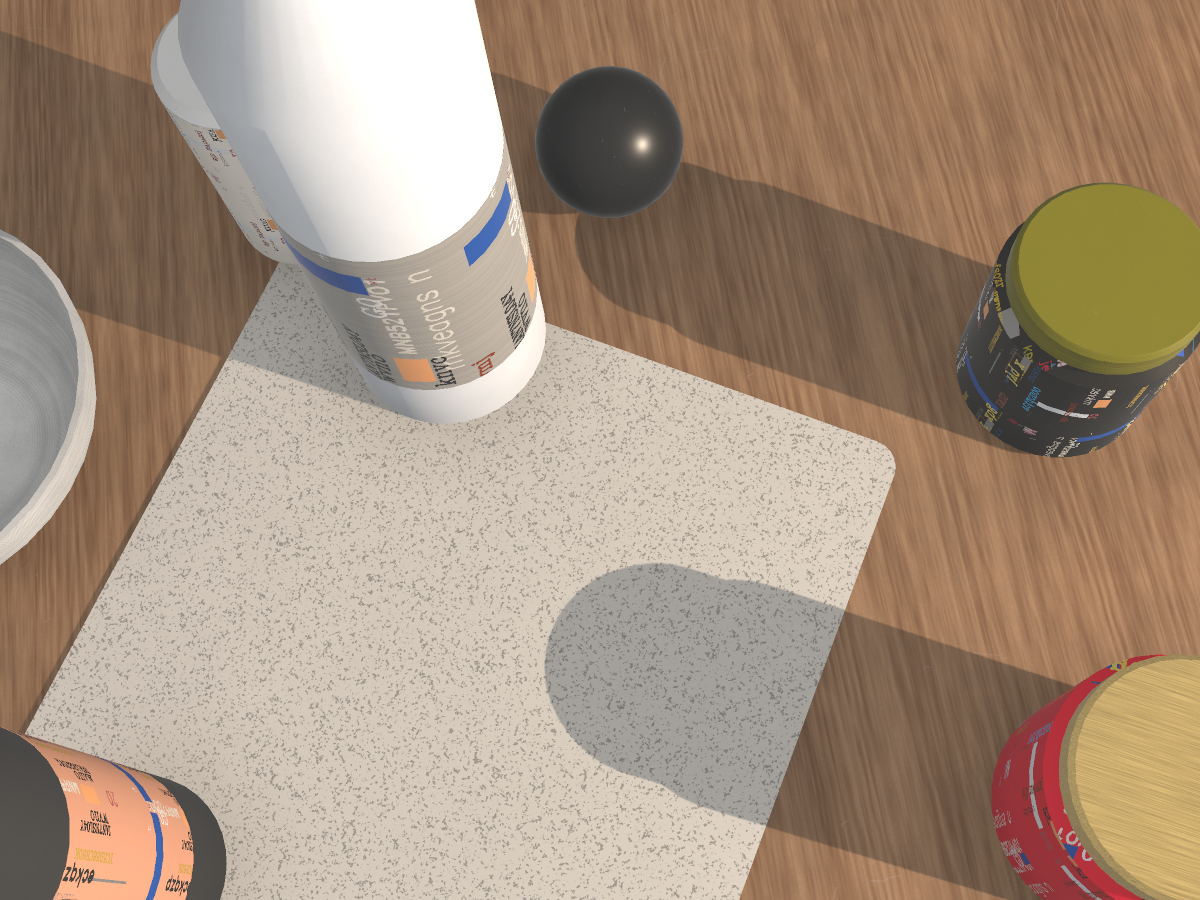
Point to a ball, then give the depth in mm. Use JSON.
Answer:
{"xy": [609, 142], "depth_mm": 586}

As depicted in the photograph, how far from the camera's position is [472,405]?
0.597m

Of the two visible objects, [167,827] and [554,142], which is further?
[554,142]

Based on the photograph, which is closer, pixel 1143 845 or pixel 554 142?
pixel 1143 845

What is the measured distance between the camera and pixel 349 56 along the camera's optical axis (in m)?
0.379

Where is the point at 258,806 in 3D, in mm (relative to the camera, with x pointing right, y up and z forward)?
(-139, -145, 560)

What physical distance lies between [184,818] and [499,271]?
0.238 metres

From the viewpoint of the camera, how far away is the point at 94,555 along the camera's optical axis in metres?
0.602

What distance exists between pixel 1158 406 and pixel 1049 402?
90mm

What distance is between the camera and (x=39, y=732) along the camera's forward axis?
57.5 centimetres

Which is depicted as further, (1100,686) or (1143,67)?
(1143,67)

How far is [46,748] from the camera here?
0.432 metres

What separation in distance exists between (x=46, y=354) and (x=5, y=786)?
0.942 feet

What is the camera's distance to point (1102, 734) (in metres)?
0.446

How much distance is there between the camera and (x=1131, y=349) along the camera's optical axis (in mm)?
498

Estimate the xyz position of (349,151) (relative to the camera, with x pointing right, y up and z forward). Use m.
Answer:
(-0.073, 0.087, 0.402)

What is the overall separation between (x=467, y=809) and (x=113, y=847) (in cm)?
15.3

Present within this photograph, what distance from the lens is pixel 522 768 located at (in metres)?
0.559
